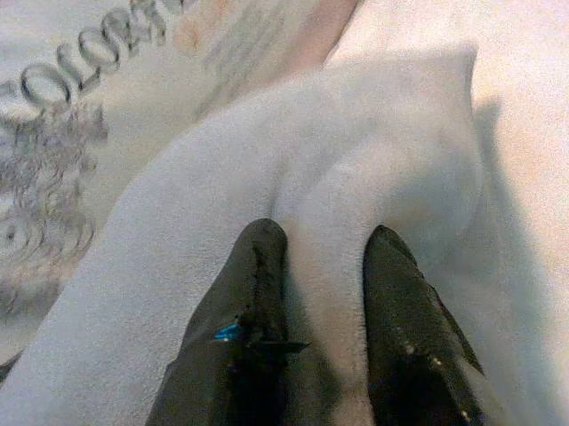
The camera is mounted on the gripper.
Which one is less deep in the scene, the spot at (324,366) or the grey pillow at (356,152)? The spot at (324,366).
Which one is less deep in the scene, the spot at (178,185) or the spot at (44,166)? The spot at (178,185).
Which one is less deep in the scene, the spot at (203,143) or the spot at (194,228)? The spot at (194,228).
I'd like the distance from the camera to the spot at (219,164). 132 millimetres.
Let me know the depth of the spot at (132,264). 115 millimetres.
